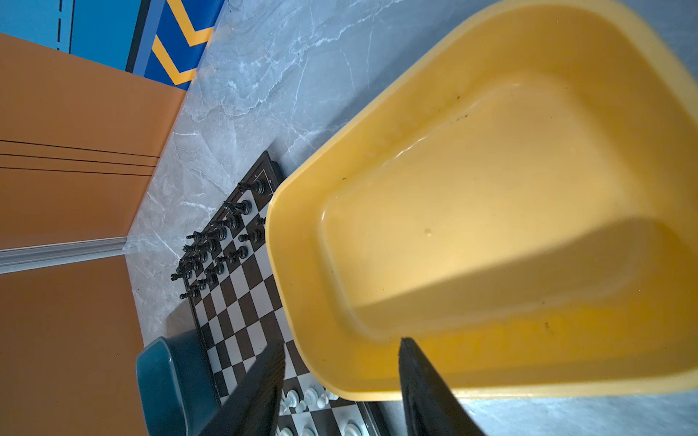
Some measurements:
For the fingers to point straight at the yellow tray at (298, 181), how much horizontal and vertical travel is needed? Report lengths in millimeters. 33 mm left, 18 mm up.
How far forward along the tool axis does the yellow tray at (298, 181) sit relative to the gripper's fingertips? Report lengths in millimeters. Roughly 130 mm.
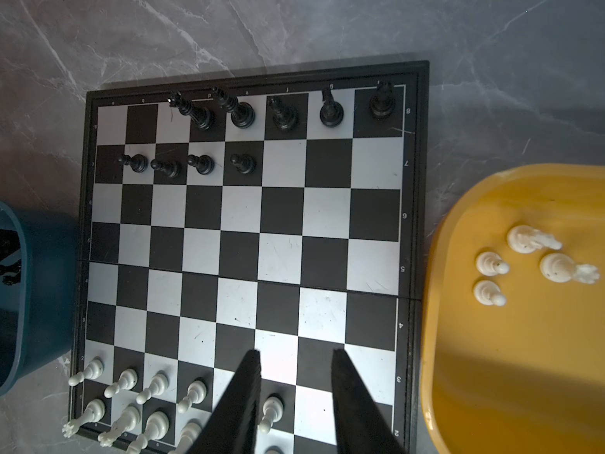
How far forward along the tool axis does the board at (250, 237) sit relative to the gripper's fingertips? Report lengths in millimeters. Roughly 123 mm.
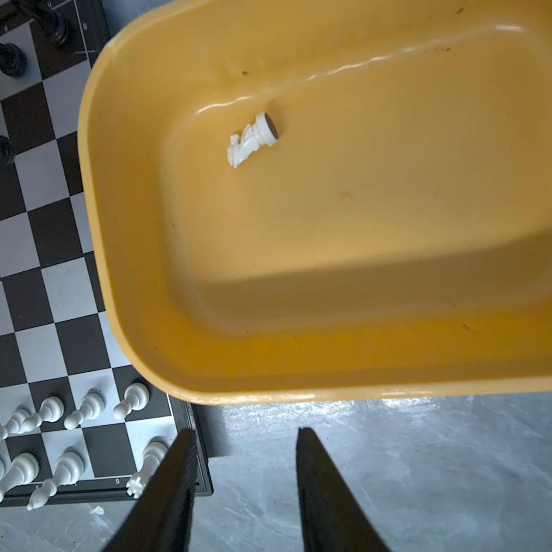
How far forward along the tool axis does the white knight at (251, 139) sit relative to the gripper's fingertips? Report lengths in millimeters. Roughly 128 mm.
